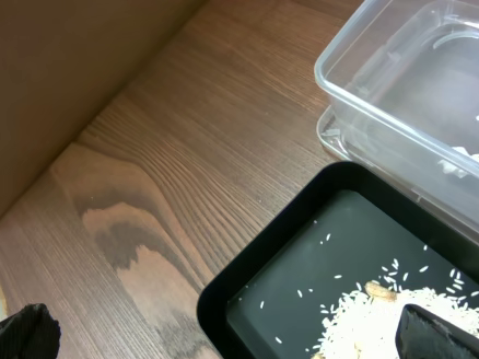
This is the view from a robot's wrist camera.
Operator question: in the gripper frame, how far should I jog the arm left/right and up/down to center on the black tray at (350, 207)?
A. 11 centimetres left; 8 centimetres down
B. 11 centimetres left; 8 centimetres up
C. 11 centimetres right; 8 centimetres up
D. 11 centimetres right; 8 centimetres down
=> D
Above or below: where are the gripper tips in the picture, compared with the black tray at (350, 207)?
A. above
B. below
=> B
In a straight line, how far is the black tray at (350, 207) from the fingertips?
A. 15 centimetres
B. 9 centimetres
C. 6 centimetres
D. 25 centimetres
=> D
